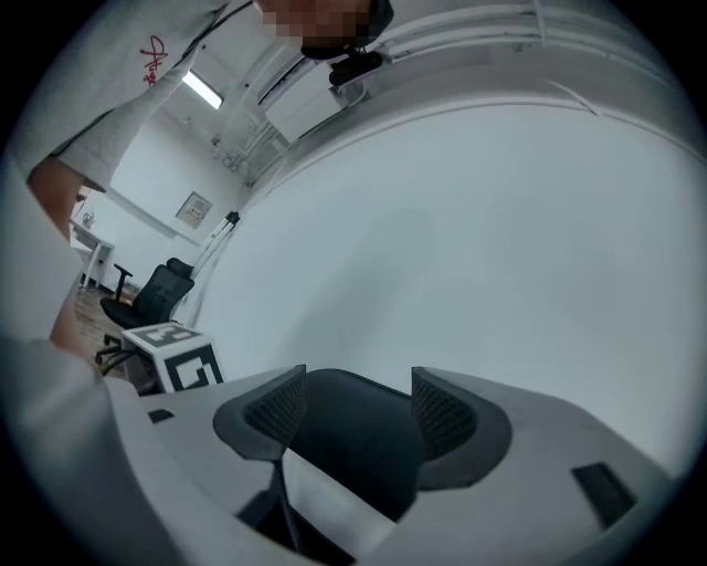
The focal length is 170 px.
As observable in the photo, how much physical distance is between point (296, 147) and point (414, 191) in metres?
2.470

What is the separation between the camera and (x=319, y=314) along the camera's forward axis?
0.425m

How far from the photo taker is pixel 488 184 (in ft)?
1.020

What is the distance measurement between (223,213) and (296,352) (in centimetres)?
339.4

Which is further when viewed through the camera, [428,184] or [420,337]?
[428,184]

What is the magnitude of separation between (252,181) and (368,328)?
375.7 cm

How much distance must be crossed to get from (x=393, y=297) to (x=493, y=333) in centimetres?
19.1

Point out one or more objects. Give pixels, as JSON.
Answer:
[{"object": "backrest", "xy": [354, 443]}]

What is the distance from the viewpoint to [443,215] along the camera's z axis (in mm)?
348

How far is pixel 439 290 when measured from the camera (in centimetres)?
29.2

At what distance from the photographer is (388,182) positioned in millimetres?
510

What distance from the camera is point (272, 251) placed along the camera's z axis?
775 millimetres

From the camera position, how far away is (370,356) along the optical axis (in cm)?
31.1

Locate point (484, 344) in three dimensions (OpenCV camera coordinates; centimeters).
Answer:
(20.1, 9.3, 21.7)

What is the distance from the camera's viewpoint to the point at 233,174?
2.468m

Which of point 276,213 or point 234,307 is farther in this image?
point 276,213

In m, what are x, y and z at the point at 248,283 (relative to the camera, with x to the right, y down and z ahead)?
(-0.577, -0.007, 0.797)

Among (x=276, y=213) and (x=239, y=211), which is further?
(x=239, y=211)
